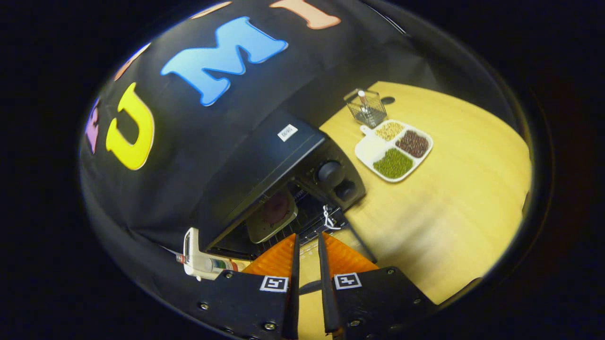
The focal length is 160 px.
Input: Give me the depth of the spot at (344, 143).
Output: 422 mm
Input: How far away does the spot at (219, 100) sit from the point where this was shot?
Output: 348 mm
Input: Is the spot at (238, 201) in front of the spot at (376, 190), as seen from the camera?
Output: yes
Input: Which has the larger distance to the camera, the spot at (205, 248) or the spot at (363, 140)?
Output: the spot at (363, 140)
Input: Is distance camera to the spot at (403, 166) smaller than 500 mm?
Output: yes
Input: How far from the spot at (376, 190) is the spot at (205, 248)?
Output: 381 mm
